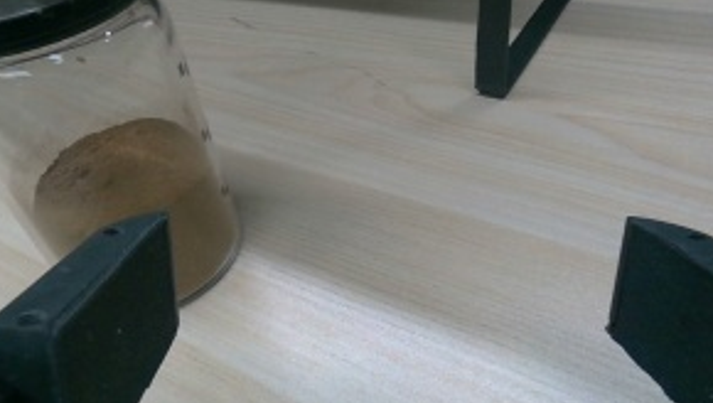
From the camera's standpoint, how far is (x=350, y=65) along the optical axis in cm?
33.9

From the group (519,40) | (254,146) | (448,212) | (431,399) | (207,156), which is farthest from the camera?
(519,40)

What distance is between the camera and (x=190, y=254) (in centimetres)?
18.6

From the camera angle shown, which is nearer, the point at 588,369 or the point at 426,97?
the point at 588,369

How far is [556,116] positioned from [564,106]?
11 millimetres

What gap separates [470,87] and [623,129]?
0.271ft

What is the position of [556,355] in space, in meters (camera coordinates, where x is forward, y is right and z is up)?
(0.163, 0.061, -0.047)

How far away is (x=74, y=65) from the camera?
14.1 centimetres

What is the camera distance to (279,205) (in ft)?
0.760

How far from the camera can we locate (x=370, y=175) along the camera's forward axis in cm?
24.3

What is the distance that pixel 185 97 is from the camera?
0.172 meters

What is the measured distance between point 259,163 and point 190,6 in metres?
0.274

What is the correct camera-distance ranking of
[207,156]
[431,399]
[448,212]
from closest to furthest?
[431,399] → [207,156] → [448,212]

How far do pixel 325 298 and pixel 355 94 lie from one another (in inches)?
5.99

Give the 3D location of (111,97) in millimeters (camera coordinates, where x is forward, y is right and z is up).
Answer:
(150, -70, 30)

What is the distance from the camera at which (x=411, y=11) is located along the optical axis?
0.405 metres

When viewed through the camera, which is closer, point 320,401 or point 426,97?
point 320,401

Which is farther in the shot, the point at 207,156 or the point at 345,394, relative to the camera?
the point at 207,156

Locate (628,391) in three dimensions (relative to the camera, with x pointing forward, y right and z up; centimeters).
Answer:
(15.2, 7.7, -5.4)

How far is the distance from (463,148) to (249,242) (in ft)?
0.359

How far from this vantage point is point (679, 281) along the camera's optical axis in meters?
0.082

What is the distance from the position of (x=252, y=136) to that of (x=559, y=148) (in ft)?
0.497

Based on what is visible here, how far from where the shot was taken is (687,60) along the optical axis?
0.999 feet
